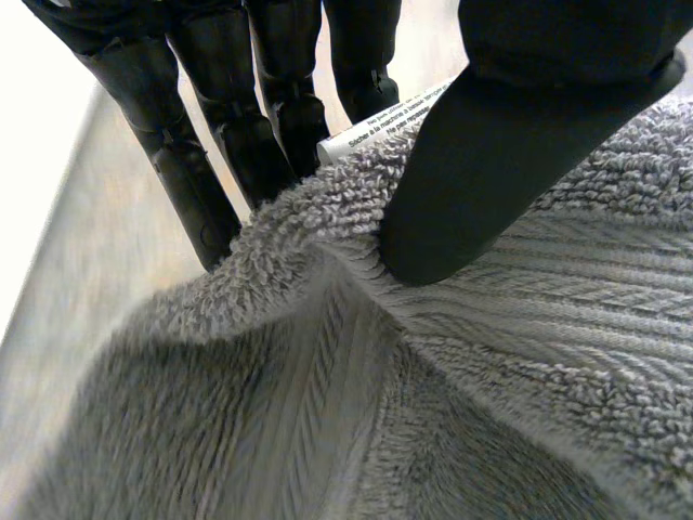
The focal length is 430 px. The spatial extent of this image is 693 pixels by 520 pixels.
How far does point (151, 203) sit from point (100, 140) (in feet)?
0.390

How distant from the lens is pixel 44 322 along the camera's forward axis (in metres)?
0.569

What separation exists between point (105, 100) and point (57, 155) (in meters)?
0.119

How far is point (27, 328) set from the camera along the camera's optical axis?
1.844ft

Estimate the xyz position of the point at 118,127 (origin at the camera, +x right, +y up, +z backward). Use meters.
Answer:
(-0.344, 0.205, -0.633)

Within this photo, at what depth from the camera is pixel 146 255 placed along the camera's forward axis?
613mm

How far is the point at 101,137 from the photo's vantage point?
0.625 m

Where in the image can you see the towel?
(456, 369)

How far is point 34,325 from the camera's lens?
1.854ft

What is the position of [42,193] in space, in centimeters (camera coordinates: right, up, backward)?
(-40.6, 9.4, -56.1)

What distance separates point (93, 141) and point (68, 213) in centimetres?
11.4

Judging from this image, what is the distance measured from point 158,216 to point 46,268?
162 millimetres

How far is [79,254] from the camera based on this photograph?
1.943 ft

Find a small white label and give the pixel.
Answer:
(378, 117)

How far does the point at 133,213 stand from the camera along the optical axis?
0.619 meters

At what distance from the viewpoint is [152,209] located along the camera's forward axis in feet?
2.054
